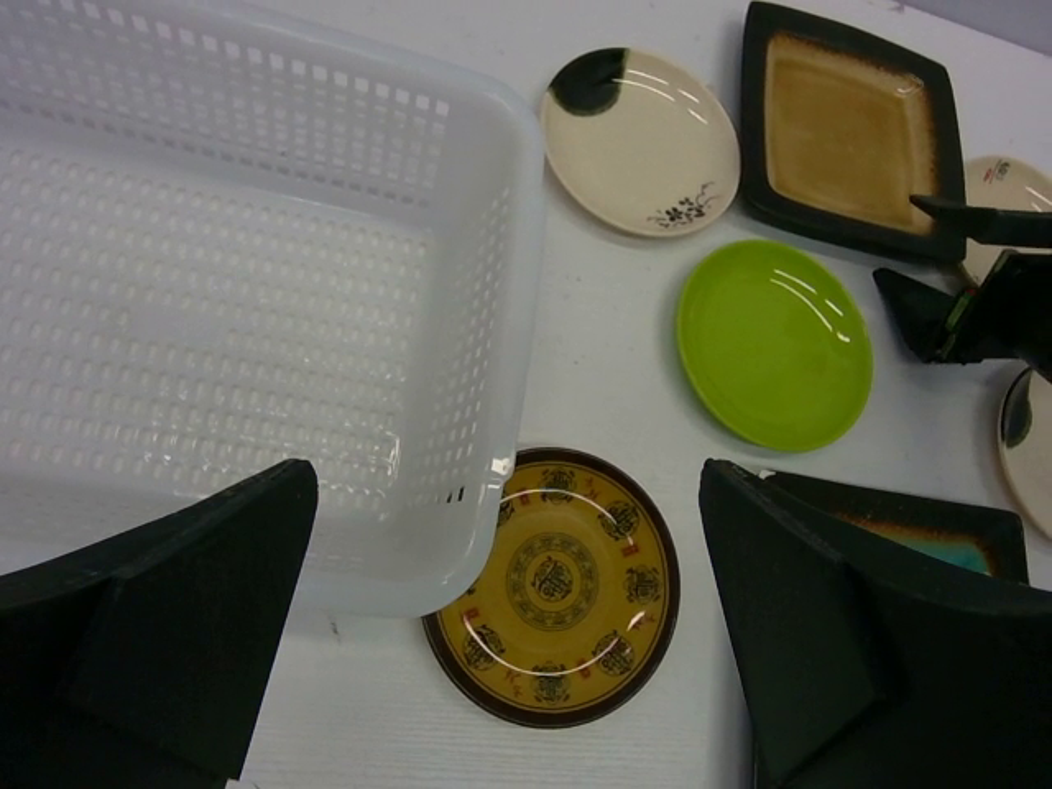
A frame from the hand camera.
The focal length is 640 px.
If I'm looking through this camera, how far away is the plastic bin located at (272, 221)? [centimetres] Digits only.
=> 37.6
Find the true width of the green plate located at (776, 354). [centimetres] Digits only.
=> 14.9
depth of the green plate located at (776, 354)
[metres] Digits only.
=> 0.439
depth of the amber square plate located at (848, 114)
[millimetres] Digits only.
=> 513
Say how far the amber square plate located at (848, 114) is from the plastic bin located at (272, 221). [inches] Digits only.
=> 17.7
